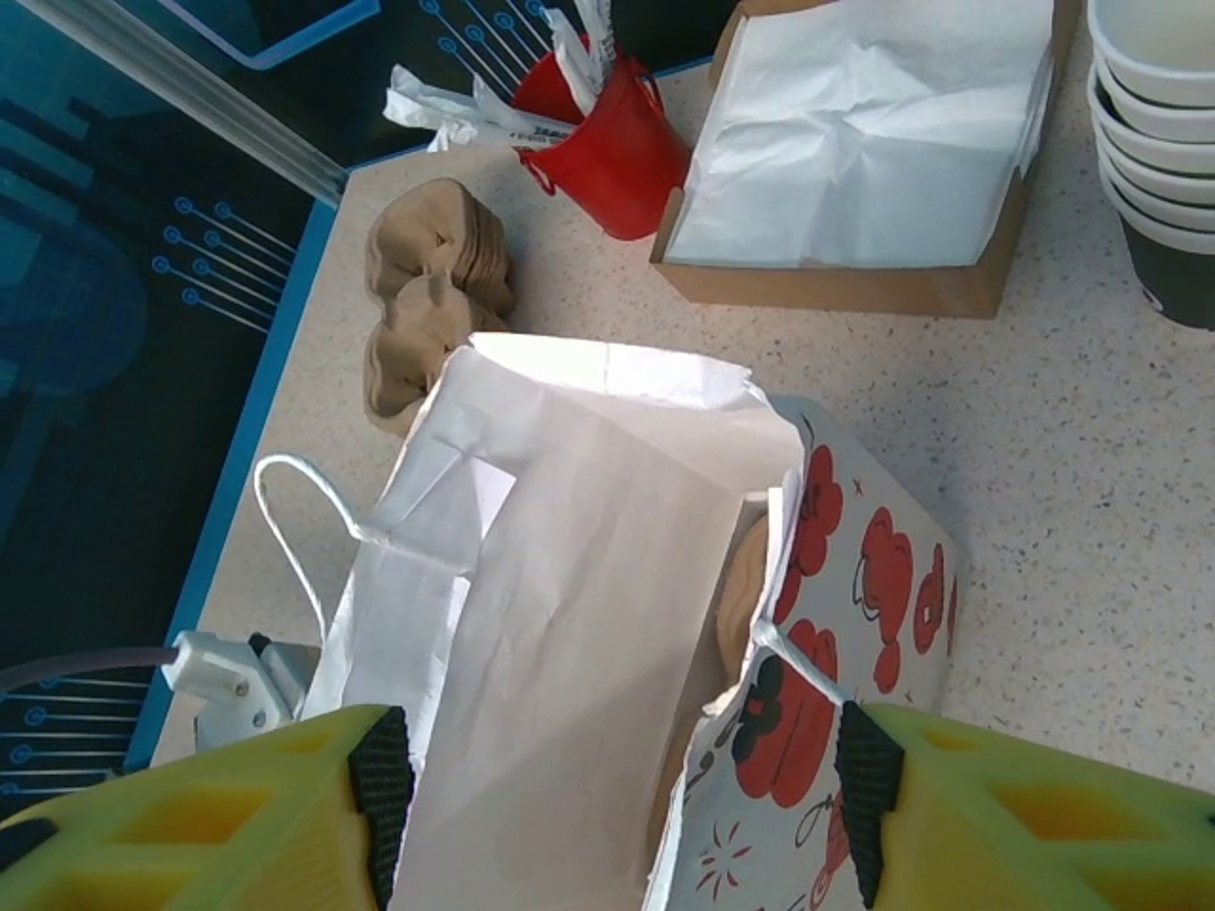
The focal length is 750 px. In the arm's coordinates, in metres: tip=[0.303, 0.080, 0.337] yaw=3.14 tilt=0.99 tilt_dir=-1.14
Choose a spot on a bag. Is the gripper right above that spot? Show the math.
Bag: at (579, 484)
Going straight down, the gripper lands at: (1001, 764)
Error right in the image ≈ -0.117 m
Error up in the image ≈ 0.110 m
Image right, in the arm's axes = (cos(yaw), sin(yaw)) = (cos(3.14), sin(3.14)) = (-1.000, 0.002)
Image up, in the arm's axes = (-sin(yaw), cos(yaw)) = (-0.002, -1.000)
Move = error right * image right + error up * image up = -0.117 * (-1.000, 0.002) + 0.110 * (-0.002, -1.000) = (0.117, -0.110) m
Target = tip + move = (0.303, 0.080) + (0.117, -0.110) = (0.420, -0.030) m
Length of the move = sqrt(0.117^2 + (-0.110)^2) = 0.161 m
Lined up (within 0.02 m)? 0.161 >= 0.02, so no
